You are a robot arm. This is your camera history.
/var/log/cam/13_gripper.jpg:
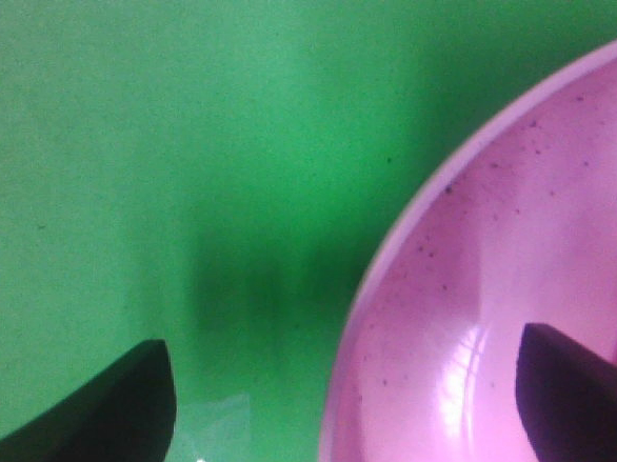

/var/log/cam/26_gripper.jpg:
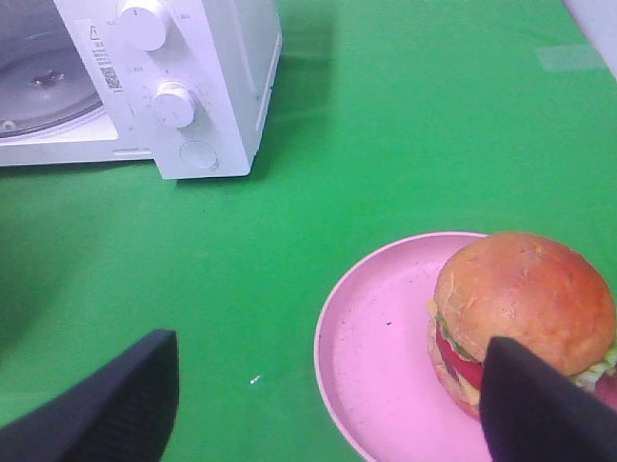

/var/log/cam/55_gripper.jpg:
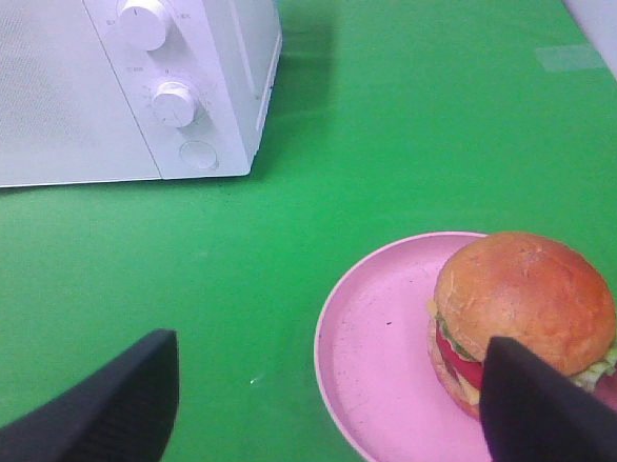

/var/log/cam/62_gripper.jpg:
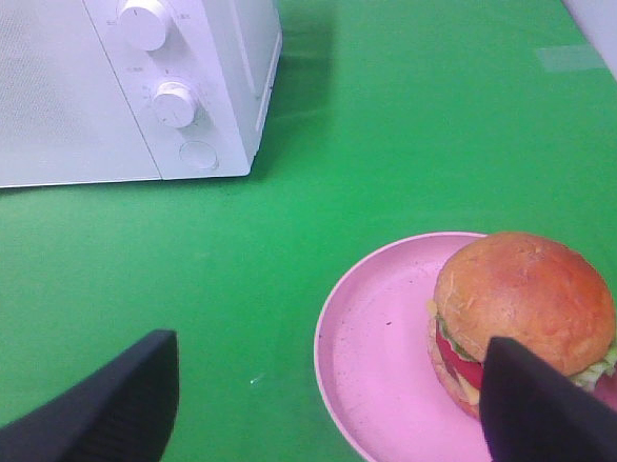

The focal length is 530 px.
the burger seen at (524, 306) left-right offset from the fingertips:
10.1 cm right
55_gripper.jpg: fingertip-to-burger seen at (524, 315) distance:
18.0 cm
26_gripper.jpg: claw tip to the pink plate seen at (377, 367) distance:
27.0 cm
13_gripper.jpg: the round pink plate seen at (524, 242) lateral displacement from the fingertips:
5.0 cm right
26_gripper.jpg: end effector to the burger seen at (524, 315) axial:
13.5 cm
